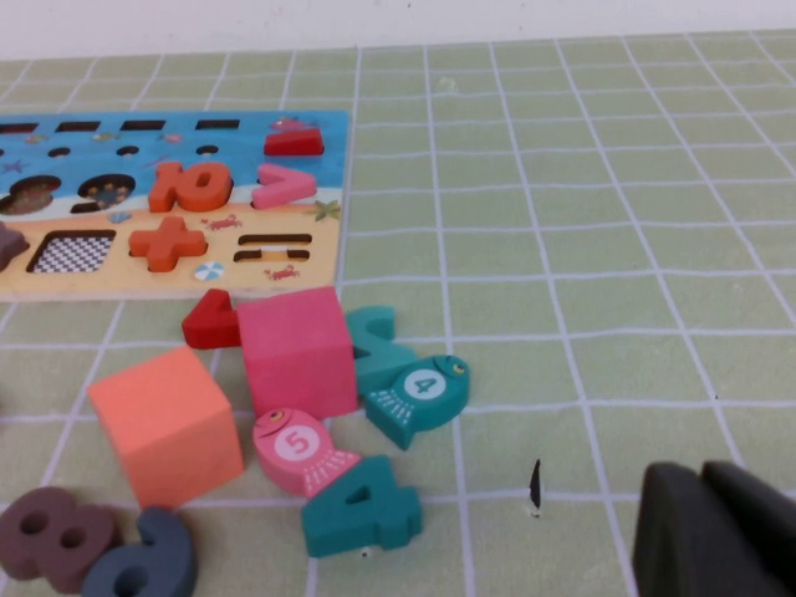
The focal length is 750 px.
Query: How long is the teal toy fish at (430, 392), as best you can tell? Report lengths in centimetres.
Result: 4
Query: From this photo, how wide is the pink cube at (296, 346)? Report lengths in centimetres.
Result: 4
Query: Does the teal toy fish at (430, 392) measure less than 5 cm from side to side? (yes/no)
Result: yes
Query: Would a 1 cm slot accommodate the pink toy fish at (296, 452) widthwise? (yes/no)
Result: no
